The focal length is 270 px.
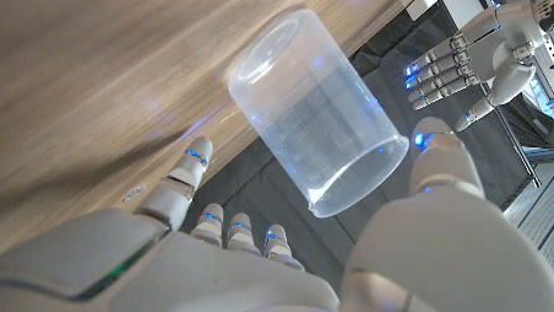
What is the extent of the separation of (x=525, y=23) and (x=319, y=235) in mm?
676

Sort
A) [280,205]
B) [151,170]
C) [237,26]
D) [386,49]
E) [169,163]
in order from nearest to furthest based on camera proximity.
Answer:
1. [237,26]
2. [151,170]
3. [169,163]
4. [280,205]
5. [386,49]

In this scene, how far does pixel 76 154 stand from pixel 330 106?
0.112 m

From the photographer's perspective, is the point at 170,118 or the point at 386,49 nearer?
the point at 170,118

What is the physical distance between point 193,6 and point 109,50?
26mm

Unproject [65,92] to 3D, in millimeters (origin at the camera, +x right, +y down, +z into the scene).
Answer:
(-55, -15, 79)

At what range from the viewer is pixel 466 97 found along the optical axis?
995 millimetres

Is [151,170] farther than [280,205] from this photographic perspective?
No

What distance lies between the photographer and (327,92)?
0.483ft

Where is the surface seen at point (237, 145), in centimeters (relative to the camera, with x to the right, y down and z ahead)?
(-7.1, -1.5, 51.7)

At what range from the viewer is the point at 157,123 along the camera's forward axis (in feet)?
0.473

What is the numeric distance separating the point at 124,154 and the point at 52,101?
0.072 metres

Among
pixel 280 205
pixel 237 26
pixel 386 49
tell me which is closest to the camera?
pixel 237 26

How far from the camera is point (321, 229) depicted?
865 millimetres

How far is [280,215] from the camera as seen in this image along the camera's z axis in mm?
826

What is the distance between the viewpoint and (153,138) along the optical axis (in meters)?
0.157

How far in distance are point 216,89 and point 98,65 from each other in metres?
0.088

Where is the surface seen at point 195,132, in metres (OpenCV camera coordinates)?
(-0.059, -0.015, 0.211)

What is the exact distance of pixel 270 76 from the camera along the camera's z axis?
0.498 ft

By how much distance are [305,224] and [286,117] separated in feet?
2.414

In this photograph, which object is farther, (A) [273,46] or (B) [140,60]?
(A) [273,46]

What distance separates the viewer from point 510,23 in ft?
1.244

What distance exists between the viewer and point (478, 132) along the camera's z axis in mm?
994
